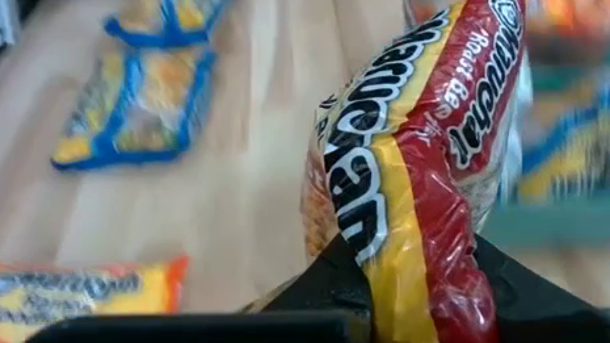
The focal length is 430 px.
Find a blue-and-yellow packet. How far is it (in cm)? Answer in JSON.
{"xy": [168, 19], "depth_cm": 45.4}
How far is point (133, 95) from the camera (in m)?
0.36
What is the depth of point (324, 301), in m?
0.06
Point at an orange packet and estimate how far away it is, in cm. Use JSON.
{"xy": [20, 298], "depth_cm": 23.9}
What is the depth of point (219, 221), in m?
0.31
